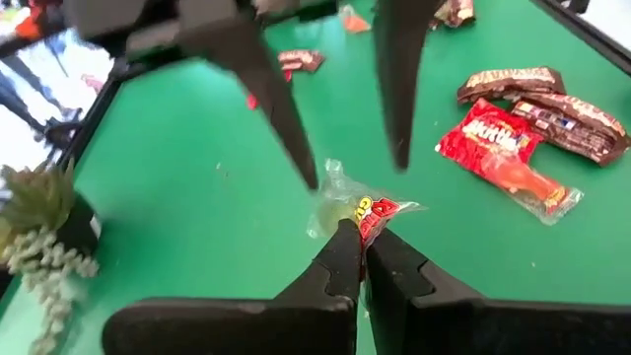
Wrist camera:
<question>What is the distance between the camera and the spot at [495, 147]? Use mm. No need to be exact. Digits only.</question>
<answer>275</answer>
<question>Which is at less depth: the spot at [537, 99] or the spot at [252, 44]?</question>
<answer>spot at [252, 44]</answer>
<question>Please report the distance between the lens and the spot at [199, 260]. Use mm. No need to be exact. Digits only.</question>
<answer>320</answer>
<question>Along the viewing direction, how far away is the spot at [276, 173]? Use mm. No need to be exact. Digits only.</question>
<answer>361</answer>
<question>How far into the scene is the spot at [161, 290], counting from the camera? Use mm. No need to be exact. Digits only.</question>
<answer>313</answer>
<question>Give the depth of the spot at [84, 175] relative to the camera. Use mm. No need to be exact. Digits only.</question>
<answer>490</answer>
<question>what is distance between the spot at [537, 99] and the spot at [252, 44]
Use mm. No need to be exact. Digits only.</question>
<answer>270</answer>
